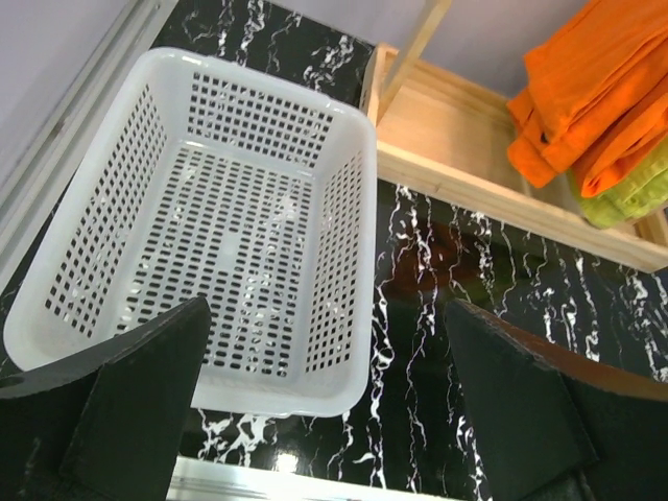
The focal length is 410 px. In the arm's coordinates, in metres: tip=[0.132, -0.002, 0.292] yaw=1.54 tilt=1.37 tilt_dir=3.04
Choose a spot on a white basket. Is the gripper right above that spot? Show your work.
White basket: at (223, 185)
Where the gripper would land: (253, 389)
Error right in the image ≈ -0.047 m
Error up in the image ≈ 0.251 m
Image right, in the arm's axes = (cos(yaw), sin(yaw)) = (cos(1.54), sin(1.54)) = (0.031, 1.000)
Image up, in the arm's axes = (-sin(yaw), cos(yaw)) = (-1.000, 0.031)
Move = error right × image right + error up × image up = -0.047 × (0.031, 1.000) + 0.251 × (-1.000, 0.031) = (-0.252, -0.039) m
Goal = tip + move = (0.132, -0.002) + (-0.252, -0.039) = (-0.120, -0.041) m
Distance to move = √((-0.252)² + (-0.039)²) = 0.255 m
Lined up (within 0.02 m)? 0.255 ≥ 0.02, so no
